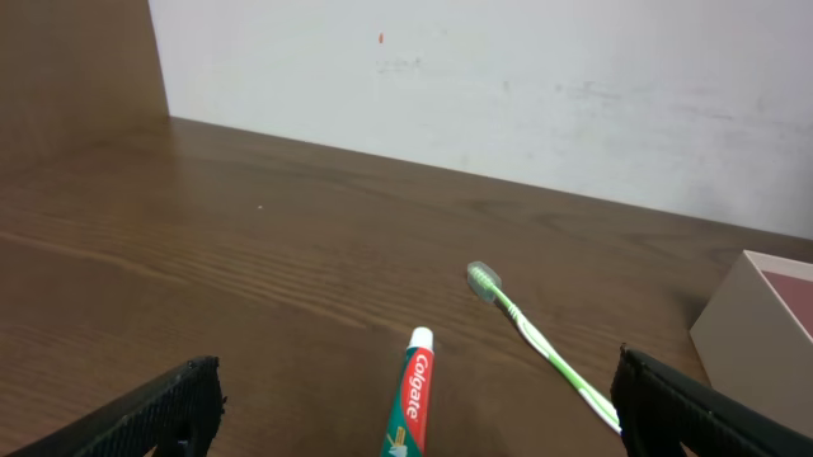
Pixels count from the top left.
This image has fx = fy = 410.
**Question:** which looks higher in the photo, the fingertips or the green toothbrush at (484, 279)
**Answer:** the green toothbrush at (484, 279)

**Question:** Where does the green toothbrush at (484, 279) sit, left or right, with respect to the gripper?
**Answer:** right

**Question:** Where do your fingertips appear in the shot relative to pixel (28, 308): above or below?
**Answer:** below

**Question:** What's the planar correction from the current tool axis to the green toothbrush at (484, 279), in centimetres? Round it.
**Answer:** 7 centimetres right and 13 centimetres down

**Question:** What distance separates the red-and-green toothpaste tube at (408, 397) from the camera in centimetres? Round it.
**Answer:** 26 centimetres

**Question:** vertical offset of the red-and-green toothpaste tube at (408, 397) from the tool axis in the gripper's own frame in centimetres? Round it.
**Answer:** 14 centimetres down

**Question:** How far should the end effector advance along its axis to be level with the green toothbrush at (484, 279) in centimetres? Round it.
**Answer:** 24 centimetres

